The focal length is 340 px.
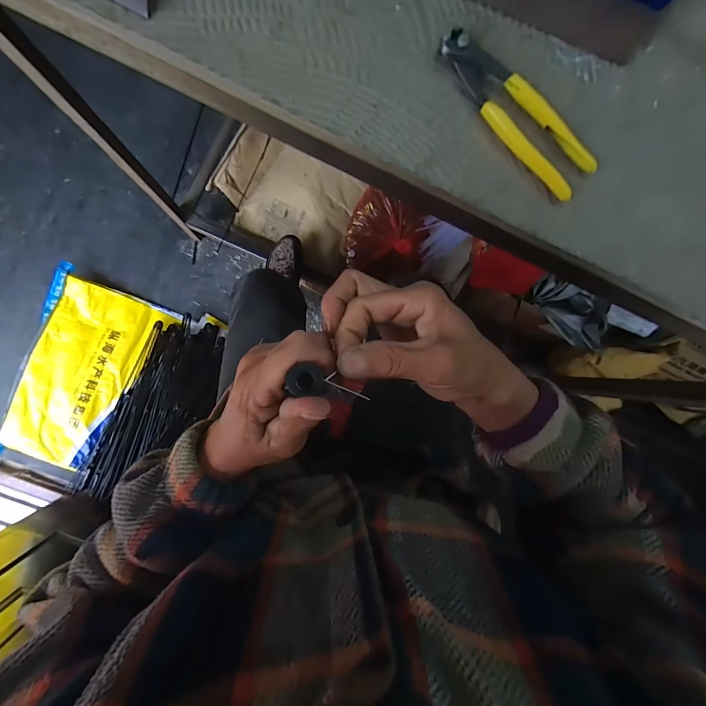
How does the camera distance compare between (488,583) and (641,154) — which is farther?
(641,154)

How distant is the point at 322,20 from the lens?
10.98 inches

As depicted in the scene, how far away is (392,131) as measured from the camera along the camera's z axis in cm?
28.4

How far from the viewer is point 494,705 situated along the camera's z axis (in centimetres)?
14.2

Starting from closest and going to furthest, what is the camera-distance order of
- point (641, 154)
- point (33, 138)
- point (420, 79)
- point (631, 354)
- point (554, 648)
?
point (554, 648), point (420, 79), point (641, 154), point (631, 354), point (33, 138)

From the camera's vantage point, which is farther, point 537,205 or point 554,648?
point 537,205

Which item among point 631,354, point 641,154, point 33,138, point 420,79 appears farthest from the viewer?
point 33,138

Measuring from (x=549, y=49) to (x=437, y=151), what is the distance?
15.0 cm

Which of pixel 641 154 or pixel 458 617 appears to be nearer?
pixel 458 617

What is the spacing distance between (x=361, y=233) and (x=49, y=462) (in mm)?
1110

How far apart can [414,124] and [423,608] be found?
34.4 cm

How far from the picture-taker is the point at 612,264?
0.305 metres

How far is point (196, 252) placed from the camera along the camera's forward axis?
1049mm

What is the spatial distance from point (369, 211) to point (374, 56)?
0.668m

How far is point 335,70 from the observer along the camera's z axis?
0.915ft

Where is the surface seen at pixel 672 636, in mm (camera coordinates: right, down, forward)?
(166, 147, 179)

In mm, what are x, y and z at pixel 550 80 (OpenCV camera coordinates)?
(180, -248, 312)

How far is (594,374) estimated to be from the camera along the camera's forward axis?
0.928 m

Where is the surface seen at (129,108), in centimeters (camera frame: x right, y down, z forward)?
(-66.0, -72.3, 101.4)

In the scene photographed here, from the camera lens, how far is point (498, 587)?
0.210 m

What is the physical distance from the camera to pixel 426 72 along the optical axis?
0.953ft

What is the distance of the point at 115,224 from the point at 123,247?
73 millimetres

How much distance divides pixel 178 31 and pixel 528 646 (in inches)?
18.42
